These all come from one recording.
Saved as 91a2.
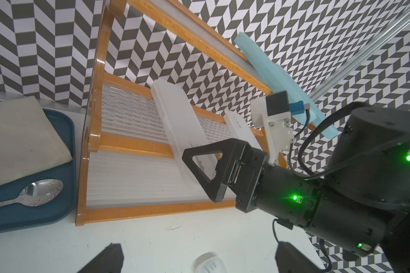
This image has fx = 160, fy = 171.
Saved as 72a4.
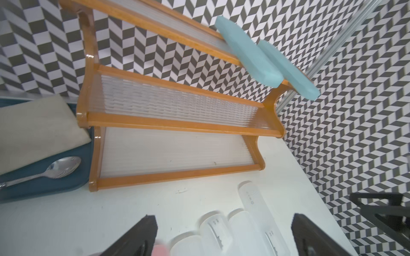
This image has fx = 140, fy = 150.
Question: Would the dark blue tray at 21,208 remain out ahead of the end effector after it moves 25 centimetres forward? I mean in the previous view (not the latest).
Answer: no

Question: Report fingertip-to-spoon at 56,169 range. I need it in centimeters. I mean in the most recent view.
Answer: around 35.9 centimetres

